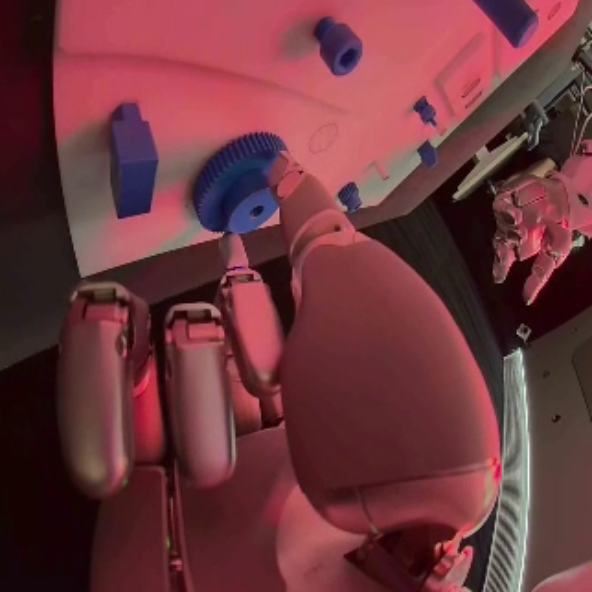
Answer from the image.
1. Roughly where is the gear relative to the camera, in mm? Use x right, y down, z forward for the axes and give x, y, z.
(-30, -40, 119)
